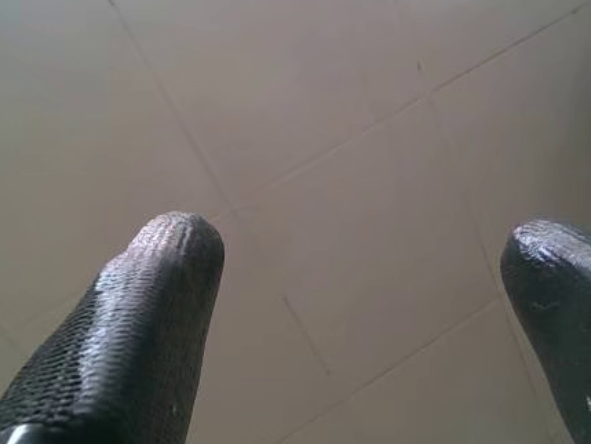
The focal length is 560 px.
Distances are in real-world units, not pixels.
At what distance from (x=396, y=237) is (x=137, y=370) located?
44.7 cm

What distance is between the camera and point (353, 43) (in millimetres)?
422

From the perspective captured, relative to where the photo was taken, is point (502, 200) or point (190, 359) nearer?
point (190, 359)

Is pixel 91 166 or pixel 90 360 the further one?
pixel 91 166

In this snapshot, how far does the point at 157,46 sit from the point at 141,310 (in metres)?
0.348

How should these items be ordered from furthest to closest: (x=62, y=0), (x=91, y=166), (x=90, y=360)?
(x=91, y=166), (x=62, y=0), (x=90, y=360)

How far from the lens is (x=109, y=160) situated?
40.4 cm

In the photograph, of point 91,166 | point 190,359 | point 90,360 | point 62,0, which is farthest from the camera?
point 91,166

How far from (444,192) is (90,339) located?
46.0 centimetres

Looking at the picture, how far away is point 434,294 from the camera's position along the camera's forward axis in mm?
536

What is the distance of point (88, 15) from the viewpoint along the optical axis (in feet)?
1.201

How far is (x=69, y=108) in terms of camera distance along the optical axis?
384 millimetres

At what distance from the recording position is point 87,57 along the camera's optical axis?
375 millimetres

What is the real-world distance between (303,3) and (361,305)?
267mm

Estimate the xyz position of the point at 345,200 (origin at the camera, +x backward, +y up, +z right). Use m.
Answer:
(-0.470, 0.018, 0.042)

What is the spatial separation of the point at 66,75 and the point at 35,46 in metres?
0.025

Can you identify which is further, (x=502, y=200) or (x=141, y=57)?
(x=502, y=200)

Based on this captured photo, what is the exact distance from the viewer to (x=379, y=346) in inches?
21.19

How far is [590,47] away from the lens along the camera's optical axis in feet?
1.597

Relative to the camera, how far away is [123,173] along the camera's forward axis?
409 millimetres

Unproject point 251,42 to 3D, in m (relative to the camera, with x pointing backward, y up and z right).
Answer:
(-0.400, 0.130, -0.032)

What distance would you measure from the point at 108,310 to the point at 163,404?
13 mm

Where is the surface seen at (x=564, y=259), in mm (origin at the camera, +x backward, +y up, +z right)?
(-79, -6, 39)
